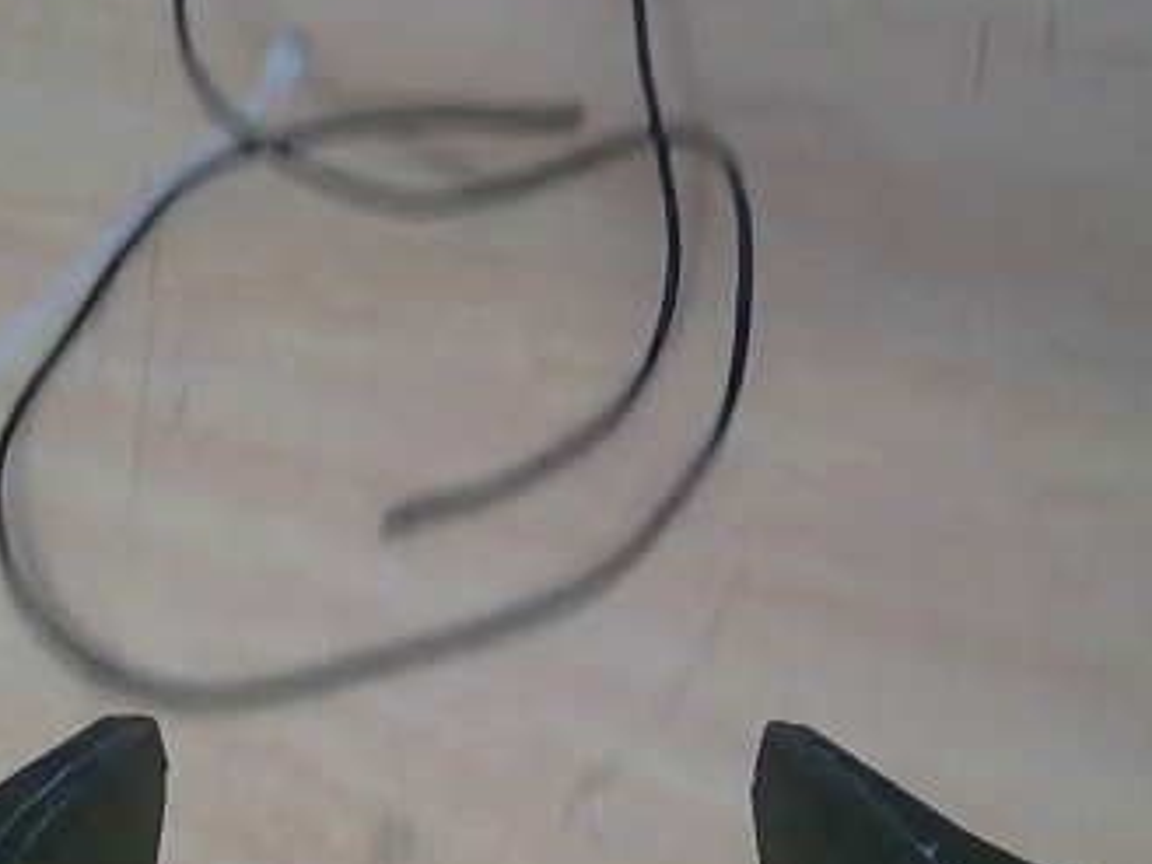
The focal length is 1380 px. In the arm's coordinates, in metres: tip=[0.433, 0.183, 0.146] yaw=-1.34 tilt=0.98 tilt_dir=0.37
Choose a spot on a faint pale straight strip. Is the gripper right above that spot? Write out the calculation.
Faint pale straight strip: pixel (285, 64)
Going straight down, the gripper lands at: (609, 737)
Gap right in the picture ~ -0.068 m
Gap up in the picture ~ 0.143 m
Picture right, in the arm's axes = (cos(yaw), sin(yaw)) = (cos(-1.34), sin(-1.34)) = (0.229, -0.973)
Picture up, in the arm's axes = (-sin(yaw), cos(yaw)) = (0.973, 0.229)
Move = gap right * picture right + gap up * picture up = -0.068 * (0.229, -0.973) + 0.143 * (0.973, 0.229) = (0.124, 0.099) m
Goal = tip + move = (0.433, 0.183) + (0.124, 0.099) = (0.557, 0.282) m
Distance to move = sqrt(0.124**2 + 0.099**2) = 0.159 m
Lined up (within 0.02 m)? 0.159 >= 0.02, so no
